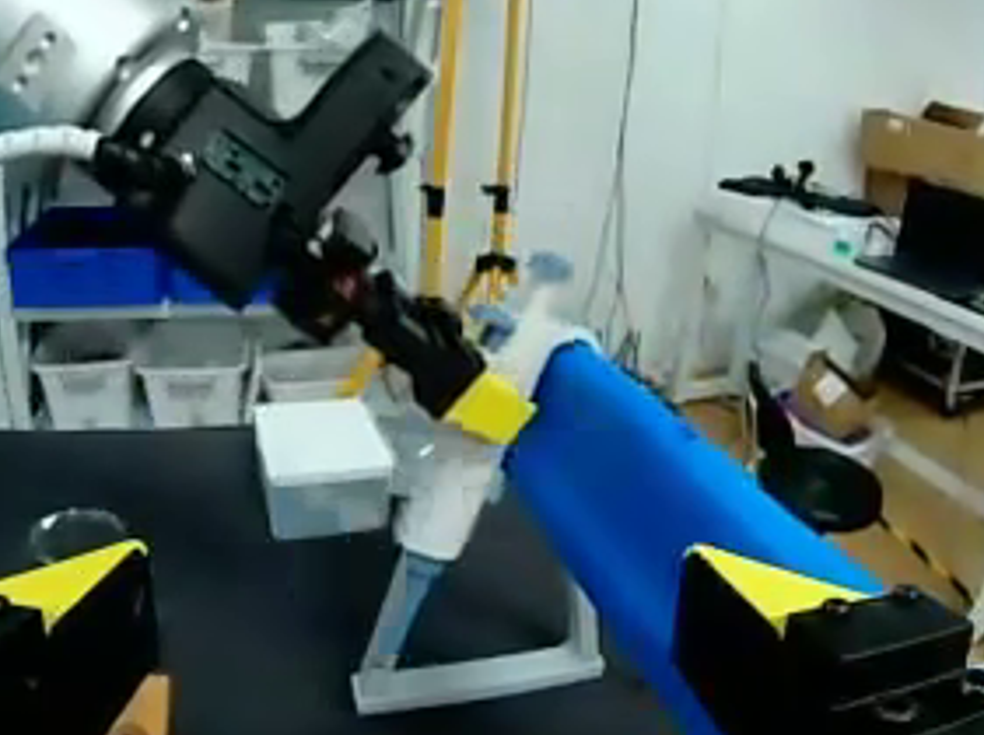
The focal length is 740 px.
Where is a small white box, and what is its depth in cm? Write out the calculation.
Position in the image: (323, 456)
Opposite edges: (264, 474), (390, 463)
Size in pixels = √((390 − 264)² + (474 − 463)²) = 126 px
Actual size ≈ 10.2 cm
Distance from the camera = focal length × actual size ÷ size in pixels = 740 × 10.2 ÷ 126 = 59.9 cm
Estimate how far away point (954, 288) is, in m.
1.534
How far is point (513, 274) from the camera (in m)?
2.130
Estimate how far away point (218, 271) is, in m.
0.250
